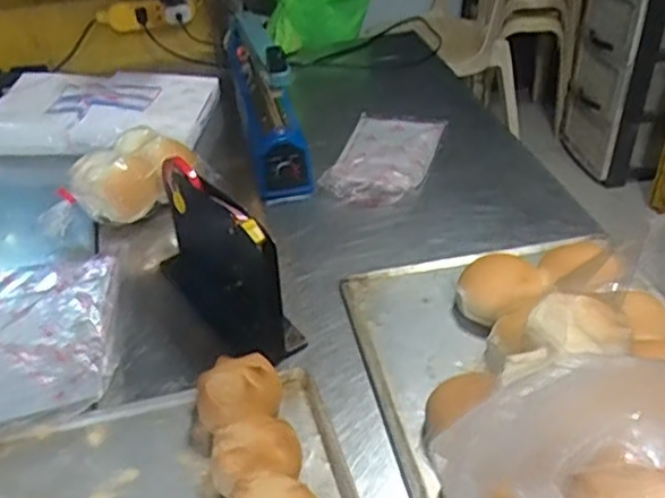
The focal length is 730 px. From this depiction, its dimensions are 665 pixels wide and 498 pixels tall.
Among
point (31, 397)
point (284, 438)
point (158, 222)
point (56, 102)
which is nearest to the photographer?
point (284, 438)

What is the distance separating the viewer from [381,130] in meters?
1.02

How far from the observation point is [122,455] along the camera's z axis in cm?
63.1

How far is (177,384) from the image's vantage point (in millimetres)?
700

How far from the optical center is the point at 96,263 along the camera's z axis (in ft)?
2.62

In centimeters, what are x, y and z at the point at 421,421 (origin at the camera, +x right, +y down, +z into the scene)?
(7.9, 15.3, 64.6)

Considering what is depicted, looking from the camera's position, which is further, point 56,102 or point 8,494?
point 56,102

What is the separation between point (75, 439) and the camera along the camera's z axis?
2.108 feet

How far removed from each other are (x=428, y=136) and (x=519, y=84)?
109.8 centimetres

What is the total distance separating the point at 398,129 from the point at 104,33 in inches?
19.62

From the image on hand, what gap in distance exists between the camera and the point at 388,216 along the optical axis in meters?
0.93

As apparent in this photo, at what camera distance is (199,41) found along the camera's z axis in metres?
1.15

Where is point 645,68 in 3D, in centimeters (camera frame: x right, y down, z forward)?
(74.4, -43.0, 174.4)

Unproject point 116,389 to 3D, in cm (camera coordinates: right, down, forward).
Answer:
(-21.2, 13.8, 70.7)

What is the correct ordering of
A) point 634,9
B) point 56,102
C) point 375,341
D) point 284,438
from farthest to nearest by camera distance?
point 634,9
point 56,102
point 375,341
point 284,438

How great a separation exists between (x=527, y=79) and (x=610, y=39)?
0.25 meters

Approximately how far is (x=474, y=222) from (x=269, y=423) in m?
0.46

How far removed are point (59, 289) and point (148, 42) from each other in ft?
1.79

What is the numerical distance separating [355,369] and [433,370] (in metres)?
0.08

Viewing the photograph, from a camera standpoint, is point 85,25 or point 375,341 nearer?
point 375,341

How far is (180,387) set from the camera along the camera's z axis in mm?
697

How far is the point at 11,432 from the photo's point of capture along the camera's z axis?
642 mm

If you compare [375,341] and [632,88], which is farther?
[632,88]
